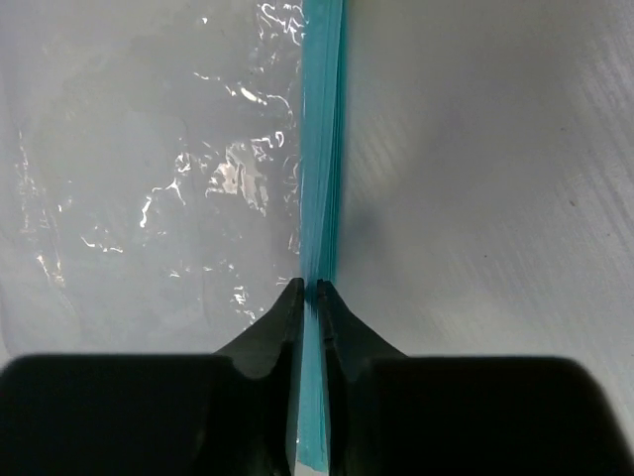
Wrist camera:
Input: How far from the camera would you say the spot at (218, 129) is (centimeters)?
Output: 14.9 cm
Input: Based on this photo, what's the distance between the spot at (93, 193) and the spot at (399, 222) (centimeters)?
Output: 15.4 cm
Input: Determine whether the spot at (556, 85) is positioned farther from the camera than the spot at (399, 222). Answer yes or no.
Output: No
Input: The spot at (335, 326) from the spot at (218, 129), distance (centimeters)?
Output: 9.3 cm
